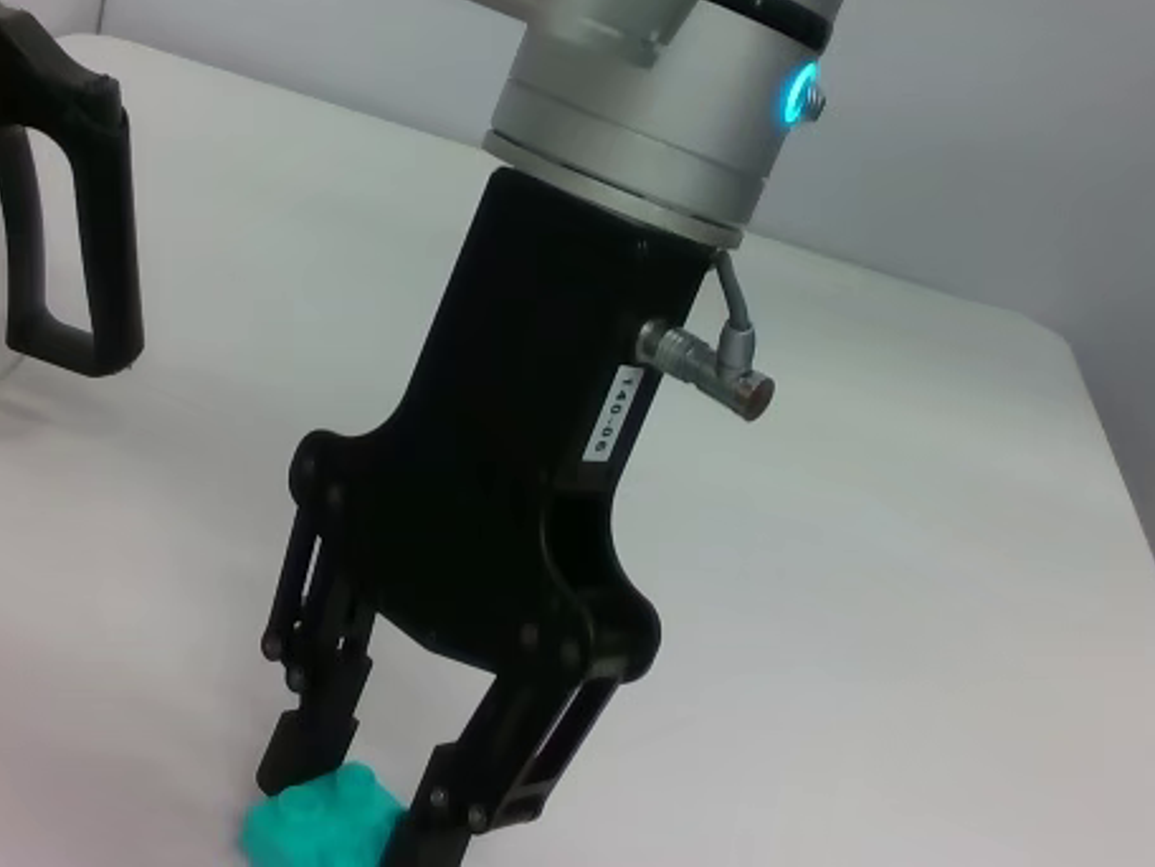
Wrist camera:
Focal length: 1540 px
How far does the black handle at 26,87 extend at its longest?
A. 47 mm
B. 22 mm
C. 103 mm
C
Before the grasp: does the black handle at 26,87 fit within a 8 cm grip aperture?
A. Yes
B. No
A
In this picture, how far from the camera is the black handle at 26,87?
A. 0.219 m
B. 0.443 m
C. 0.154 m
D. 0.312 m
B
